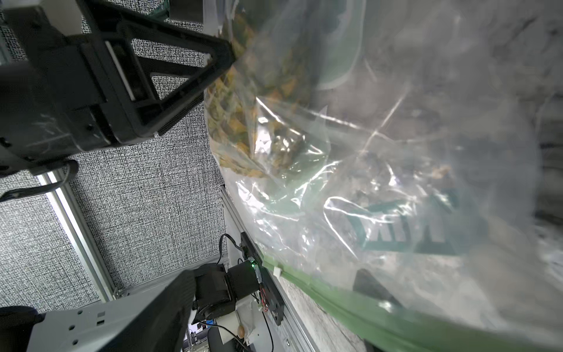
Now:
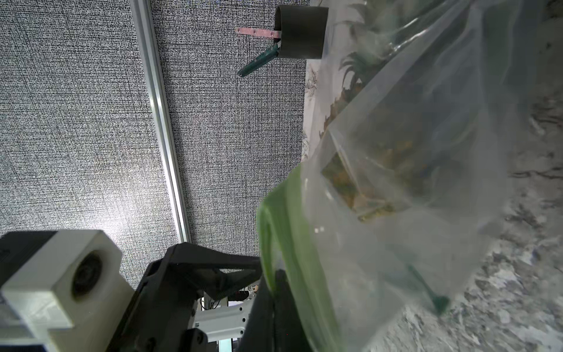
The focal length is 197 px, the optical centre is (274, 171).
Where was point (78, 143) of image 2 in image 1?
out of view
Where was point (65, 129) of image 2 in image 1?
out of view
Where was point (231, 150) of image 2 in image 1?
hidden
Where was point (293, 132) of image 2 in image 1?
hidden
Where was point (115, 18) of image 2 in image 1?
out of view
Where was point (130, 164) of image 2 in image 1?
out of view
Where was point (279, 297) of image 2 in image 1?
on the gripper
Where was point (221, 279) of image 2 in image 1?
moved
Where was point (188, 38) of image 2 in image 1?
out of view
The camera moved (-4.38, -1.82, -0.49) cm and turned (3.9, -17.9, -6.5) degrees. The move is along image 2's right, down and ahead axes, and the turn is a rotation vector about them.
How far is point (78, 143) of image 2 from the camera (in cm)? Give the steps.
Match in image 1: out of view, so can't triangulate
Estimated depth ≈ 51.5 cm
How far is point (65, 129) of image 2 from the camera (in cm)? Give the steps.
Match in image 1: out of view, so can't triangulate
Estimated depth ≈ 49.9 cm
